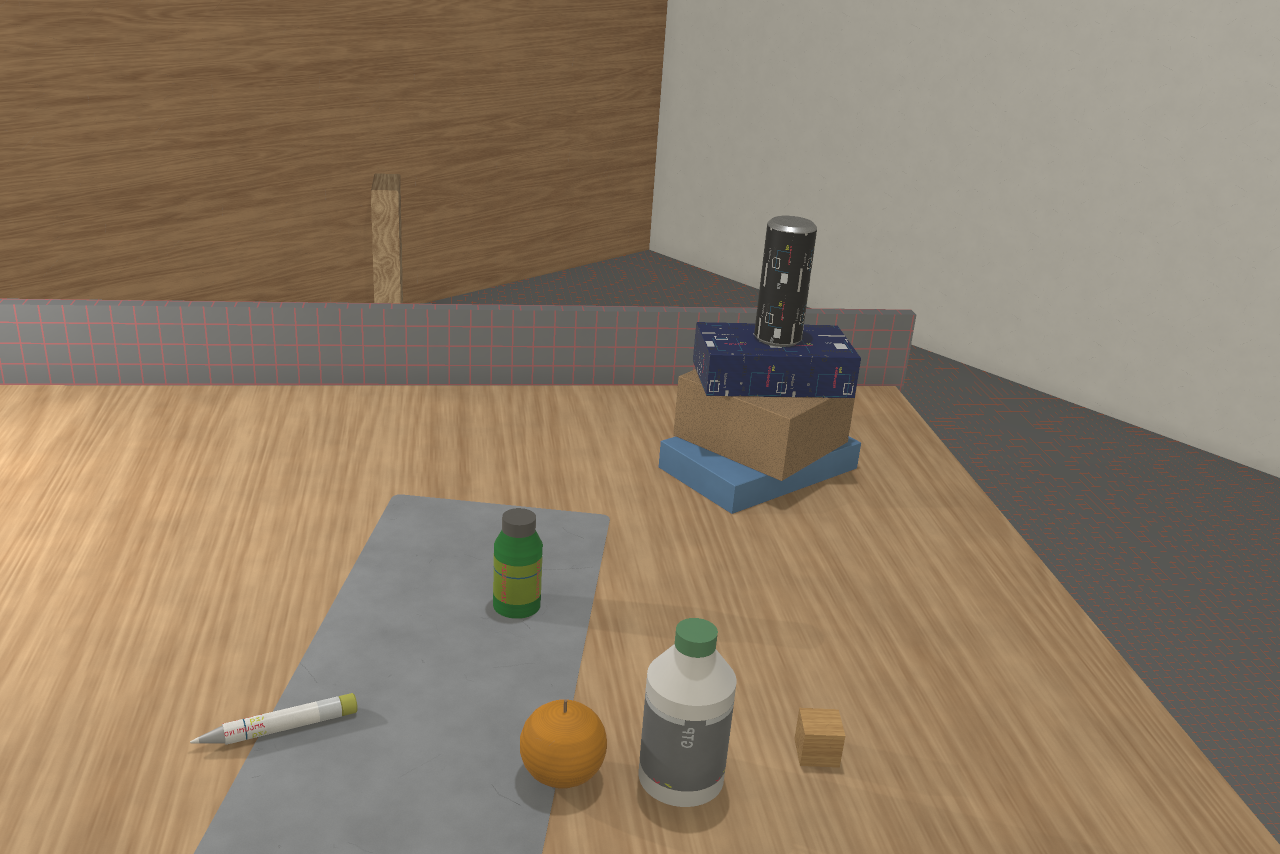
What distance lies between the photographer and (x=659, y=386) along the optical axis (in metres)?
1.558

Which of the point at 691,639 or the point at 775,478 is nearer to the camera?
the point at 691,639

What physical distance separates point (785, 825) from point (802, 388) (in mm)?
541

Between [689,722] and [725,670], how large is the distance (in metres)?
0.045

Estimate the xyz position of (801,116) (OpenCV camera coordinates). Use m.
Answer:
(0.581, -1.118, 4.220)

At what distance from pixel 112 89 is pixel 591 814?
2.947 metres

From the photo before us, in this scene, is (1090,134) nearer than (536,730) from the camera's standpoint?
No

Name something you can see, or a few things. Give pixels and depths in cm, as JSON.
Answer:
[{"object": "can", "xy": [785, 280], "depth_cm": 124.4}, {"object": "block", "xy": [819, 737], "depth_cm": 90.4}]

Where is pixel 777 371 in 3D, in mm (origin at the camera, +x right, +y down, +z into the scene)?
(148, -60, 1266)

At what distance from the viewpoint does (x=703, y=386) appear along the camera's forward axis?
1.285 metres

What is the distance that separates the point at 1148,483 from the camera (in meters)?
3.293

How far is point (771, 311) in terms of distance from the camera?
1.263 metres

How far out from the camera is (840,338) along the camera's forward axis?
1.317m

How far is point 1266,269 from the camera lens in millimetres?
3259

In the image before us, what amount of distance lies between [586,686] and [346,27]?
309.8 cm

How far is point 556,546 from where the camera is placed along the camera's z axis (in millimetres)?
1180

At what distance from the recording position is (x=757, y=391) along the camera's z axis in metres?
1.274

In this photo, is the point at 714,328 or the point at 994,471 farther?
the point at 994,471
